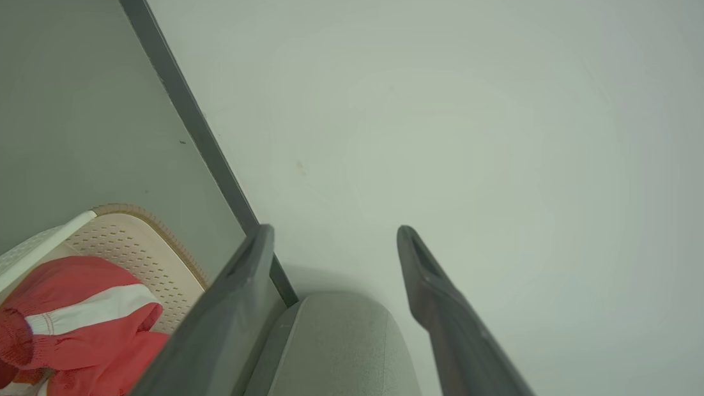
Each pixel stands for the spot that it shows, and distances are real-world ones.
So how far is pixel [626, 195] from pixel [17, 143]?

93.3 cm

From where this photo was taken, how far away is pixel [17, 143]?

34.5 cm

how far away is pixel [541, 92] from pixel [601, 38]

9.9 cm

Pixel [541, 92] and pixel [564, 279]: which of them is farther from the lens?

Pixel [564, 279]

